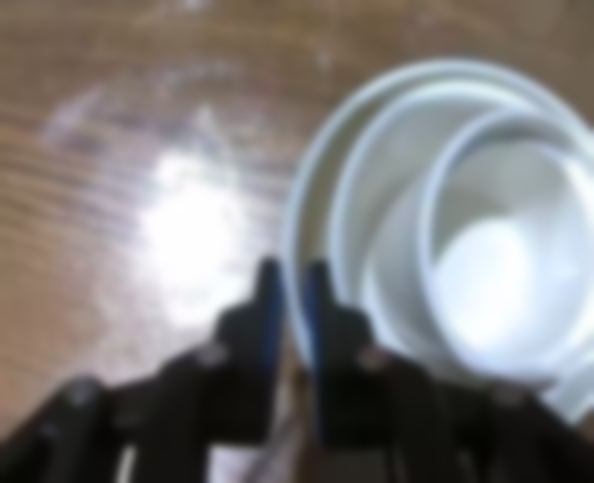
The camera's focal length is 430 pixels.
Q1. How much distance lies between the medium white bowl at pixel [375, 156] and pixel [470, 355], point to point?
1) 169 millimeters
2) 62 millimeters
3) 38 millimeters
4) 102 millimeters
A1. 2) 62 millimeters

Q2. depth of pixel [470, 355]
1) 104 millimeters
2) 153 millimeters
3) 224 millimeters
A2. 1) 104 millimeters

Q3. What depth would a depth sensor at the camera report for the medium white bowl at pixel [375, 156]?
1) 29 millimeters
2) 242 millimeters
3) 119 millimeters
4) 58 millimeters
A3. 3) 119 millimeters

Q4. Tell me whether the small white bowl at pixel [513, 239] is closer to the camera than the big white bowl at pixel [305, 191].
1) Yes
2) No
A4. 2) No

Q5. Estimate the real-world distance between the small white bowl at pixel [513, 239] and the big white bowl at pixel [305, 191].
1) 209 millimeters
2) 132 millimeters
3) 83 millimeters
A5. 3) 83 millimeters

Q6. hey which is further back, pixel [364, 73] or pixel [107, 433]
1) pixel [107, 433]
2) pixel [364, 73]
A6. 2) pixel [364, 73]

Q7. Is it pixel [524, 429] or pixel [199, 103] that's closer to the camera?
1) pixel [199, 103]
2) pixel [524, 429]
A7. 2) pixel [524, 429]

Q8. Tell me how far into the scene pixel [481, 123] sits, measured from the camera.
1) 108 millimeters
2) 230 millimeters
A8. 1) 108 millimeters

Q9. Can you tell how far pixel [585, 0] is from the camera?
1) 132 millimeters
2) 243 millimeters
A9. 2) 243 millimeters

